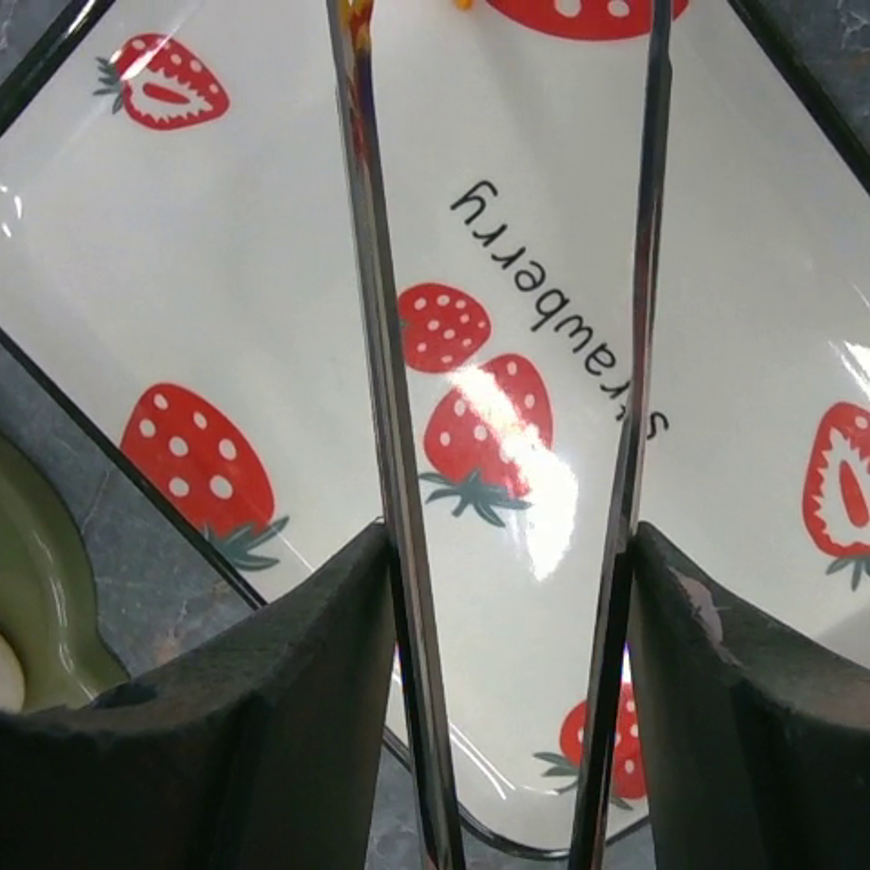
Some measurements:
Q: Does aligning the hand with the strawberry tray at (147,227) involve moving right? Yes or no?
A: no
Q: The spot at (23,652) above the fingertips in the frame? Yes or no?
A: no
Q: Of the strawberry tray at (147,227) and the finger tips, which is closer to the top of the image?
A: the strawberry tray at (147,227)
